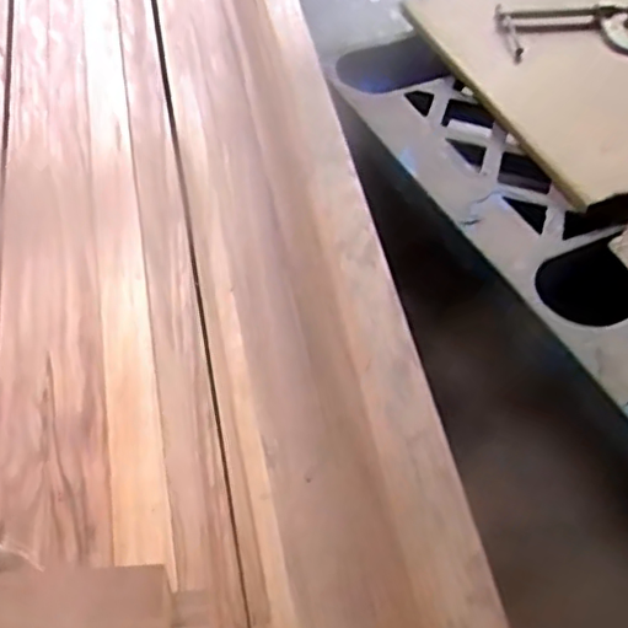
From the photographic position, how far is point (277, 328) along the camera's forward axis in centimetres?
63.7

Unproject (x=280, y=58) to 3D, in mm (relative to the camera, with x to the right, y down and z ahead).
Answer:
(-40, -301, 862)

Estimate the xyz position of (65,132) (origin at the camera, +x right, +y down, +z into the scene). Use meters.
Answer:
(-0.268, -0.195, 0.777)

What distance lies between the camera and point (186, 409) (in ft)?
1.901

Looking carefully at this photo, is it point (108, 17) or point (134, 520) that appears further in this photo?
point (108, 17)

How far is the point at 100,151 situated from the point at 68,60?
164 mm

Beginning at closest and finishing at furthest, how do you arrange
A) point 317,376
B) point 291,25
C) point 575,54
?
point 317,376 → point 291,25 → point 575,54

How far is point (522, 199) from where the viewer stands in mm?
832

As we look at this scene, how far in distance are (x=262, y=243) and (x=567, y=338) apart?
314 mm

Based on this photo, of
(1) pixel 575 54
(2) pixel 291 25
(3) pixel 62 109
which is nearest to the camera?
(3) pixel 62 109

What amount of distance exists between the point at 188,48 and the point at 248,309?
1.414 feet

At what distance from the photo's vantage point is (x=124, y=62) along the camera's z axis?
2.804 ft

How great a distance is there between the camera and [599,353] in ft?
2.262

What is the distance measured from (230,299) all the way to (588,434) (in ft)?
1.213

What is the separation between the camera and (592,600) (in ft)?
2.187

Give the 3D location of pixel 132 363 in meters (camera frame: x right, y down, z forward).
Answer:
(-0.158, 0.043, 0.616)

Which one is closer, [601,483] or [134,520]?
[134,520]

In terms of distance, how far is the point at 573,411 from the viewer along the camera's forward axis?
0.706m

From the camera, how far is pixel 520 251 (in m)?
0.771

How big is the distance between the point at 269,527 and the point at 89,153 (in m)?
0.459

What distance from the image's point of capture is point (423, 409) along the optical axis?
536 mm

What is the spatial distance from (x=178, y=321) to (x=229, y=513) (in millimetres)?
191

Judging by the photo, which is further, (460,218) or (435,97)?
(435,97)
